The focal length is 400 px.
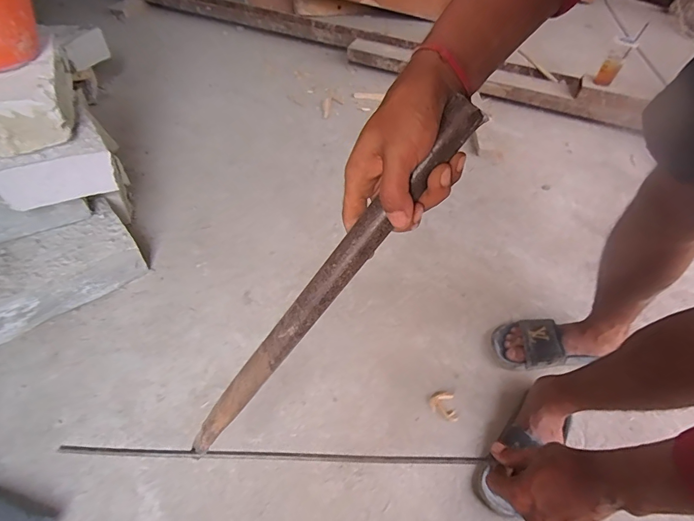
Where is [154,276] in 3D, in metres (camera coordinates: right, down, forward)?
(-0.452, 0.038, 0.941)

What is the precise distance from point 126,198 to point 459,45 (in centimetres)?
104.1

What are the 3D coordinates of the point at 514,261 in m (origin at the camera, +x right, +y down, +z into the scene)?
(0.449, 0.002, 1.072)

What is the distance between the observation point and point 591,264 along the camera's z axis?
41.75 inches

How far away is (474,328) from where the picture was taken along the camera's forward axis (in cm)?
91.4

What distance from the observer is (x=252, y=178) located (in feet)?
4.016

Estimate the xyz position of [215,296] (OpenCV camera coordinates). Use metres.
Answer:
(-0.304, 0.084, 0.927)

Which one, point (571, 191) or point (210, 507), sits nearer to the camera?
point (210, 507)

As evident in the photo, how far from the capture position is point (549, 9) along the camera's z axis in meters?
0.312

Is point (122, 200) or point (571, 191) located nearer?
point (122, 200)

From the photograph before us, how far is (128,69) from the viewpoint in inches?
63.69

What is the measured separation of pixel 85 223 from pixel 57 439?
44.7cm

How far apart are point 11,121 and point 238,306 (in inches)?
20.48

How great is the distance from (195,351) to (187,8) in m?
1.992

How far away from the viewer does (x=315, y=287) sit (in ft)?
1.229

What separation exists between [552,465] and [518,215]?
910 millimetres

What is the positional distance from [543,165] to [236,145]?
1.050 metres

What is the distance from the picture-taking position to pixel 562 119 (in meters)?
1.554

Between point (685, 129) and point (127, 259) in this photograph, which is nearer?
point (685, 129)

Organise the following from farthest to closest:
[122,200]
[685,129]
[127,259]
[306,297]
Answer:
[122,200], [127,259], [685,129], [306,297]

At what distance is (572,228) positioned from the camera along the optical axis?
1.168 metres

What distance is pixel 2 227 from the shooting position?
0.814 meters

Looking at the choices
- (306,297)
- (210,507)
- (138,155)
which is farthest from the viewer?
(138,155)
